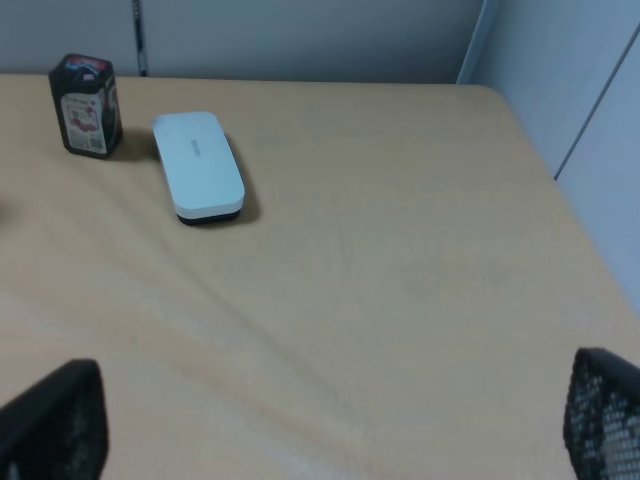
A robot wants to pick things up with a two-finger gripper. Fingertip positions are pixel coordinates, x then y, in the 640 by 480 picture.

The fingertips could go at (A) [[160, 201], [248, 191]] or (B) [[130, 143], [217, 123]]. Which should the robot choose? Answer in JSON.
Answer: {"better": "A", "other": "off_balance"}

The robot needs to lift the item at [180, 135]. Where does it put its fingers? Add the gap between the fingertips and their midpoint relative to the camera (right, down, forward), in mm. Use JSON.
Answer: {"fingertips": [[150, 178], [242, 165]], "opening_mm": 83, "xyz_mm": [-113, -63, 552]}

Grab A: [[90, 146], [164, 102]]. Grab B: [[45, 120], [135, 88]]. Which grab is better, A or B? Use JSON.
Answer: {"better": "B", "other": "misses"}

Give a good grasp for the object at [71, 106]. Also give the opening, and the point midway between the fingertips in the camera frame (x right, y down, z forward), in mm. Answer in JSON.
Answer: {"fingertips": [[49, 122], [125, 80]], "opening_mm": 85, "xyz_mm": [-204, -123, 538]}

